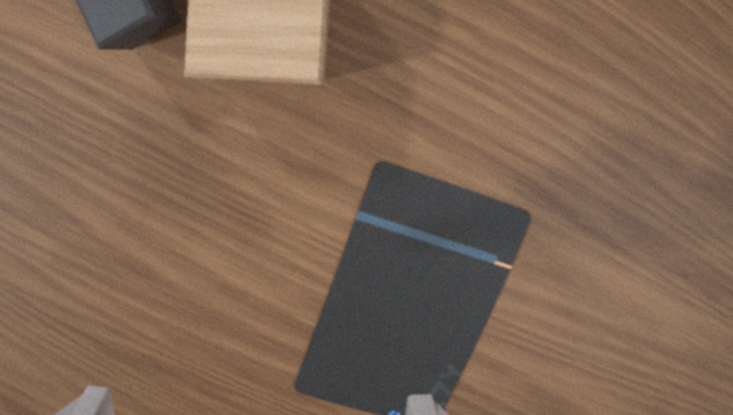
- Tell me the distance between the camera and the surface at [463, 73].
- 16.9 centimeters
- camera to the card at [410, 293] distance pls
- 18.5 centimeters
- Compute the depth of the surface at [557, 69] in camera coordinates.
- 16.9 centimeters
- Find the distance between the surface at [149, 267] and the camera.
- 18.0 centimeters
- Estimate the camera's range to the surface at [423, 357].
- 19.1 centimeters
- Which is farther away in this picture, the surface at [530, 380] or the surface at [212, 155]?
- the surface at [530, 380]
